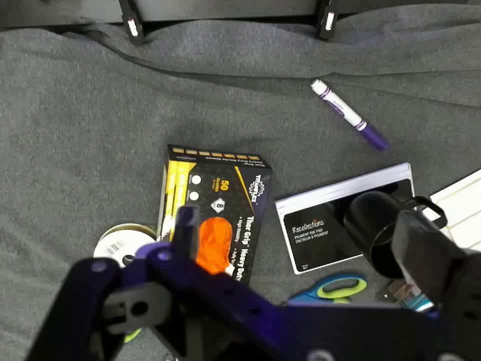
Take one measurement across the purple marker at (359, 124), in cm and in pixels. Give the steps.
True size ≈ 13.7 cm
Endpoints: (313, 81), (386, 148)
Size in pixels = sqrt((386 - 313)^2 + (148 - 81)^2) = 99 px
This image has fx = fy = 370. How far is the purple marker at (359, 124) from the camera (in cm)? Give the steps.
Distance = focal length * true size / size in pixels = 370 * 13.7 / 99 = 51.2 cm
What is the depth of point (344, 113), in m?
0.495
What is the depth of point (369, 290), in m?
0.599
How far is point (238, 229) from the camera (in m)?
0.491
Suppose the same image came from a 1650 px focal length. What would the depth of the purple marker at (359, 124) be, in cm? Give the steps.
Distance = focal length * true size / size in pixels = 1650 * 13.7 / 99 = 228.3 cm
